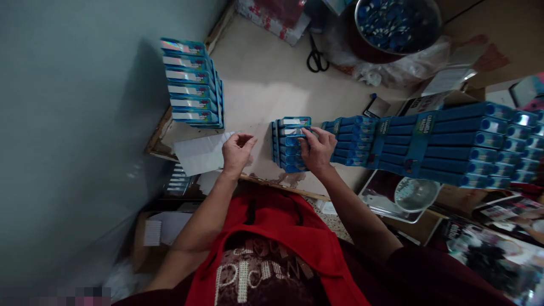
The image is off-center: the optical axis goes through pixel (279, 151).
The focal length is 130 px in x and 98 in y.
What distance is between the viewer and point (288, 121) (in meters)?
0.359

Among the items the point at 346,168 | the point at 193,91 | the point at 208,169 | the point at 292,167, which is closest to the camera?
the point at 193,91

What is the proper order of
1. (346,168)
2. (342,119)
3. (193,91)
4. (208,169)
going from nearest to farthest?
(193,91) → (342,119) → (208,169) → (346,168)

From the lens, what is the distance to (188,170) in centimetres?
50.3

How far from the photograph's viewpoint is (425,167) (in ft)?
1.026

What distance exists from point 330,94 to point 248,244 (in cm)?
69.1

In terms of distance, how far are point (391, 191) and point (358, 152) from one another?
46.1 cm

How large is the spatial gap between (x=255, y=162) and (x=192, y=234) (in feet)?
1.160

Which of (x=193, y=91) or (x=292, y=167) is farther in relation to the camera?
(x=292, y=167)

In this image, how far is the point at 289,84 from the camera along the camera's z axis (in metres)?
0.529

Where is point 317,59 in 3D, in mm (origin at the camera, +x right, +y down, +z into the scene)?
(151, -484, 526)

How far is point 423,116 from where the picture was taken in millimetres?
322

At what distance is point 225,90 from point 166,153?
14.66 inches

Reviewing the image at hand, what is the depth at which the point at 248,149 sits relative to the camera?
0.332 meters

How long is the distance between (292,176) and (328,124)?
34.6 centimetres

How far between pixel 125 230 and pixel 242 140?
0.944 meters

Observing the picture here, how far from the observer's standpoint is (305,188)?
649 mm

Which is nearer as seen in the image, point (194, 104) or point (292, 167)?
point (194, 104)

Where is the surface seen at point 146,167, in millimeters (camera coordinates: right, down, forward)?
(-584, 97, 585)

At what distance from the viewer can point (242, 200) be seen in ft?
2.022

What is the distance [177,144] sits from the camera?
0.491 m

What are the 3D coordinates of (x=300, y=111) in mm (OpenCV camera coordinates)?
(92, -225, 566)

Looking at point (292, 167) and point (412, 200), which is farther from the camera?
point (412, 200)
